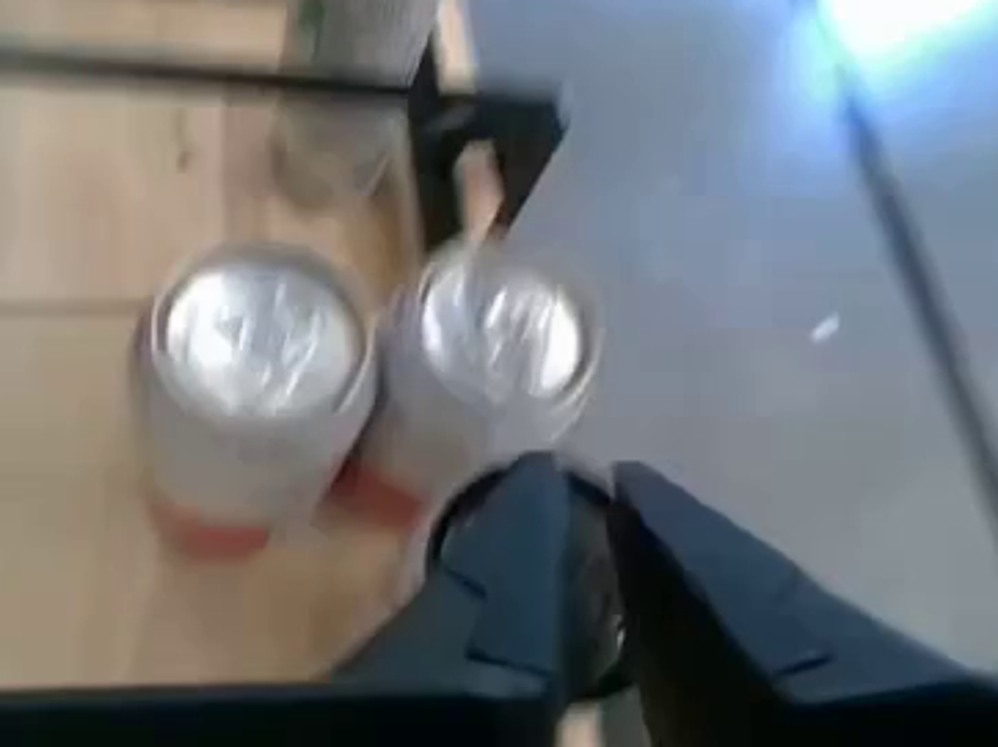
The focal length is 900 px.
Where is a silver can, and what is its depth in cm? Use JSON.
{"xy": [252, 343], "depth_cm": 22.5}
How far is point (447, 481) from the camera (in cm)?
27.8
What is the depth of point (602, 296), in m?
1.535
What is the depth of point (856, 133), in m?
1.973
